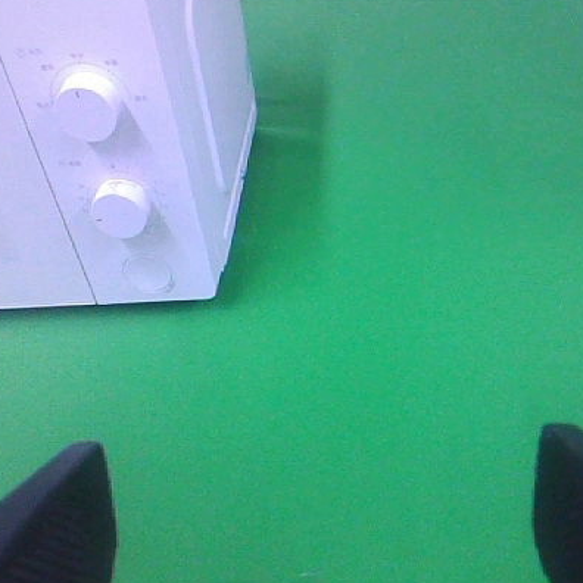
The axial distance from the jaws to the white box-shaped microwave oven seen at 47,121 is 14.0 in.
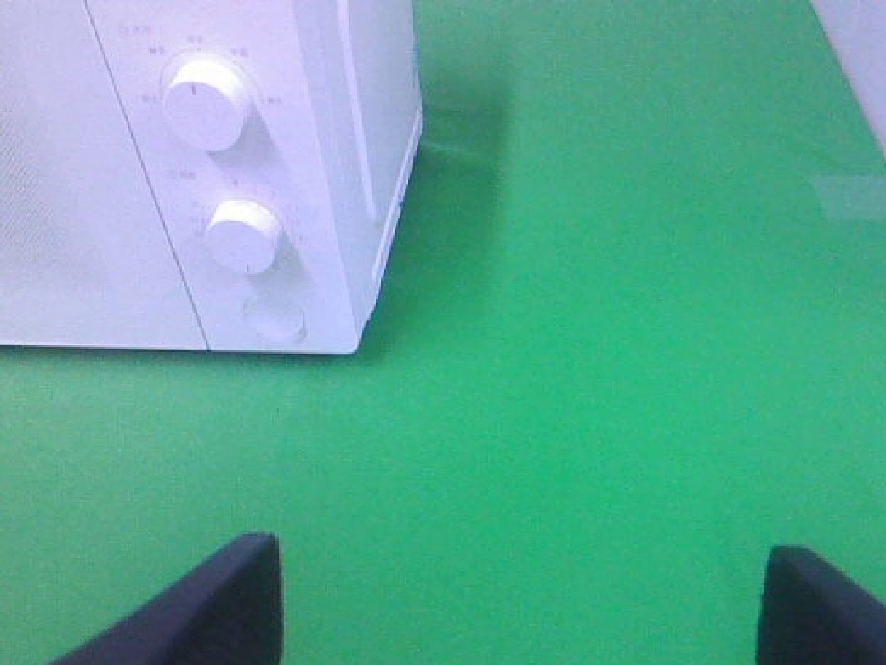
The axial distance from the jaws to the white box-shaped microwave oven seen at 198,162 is 13.1 in.
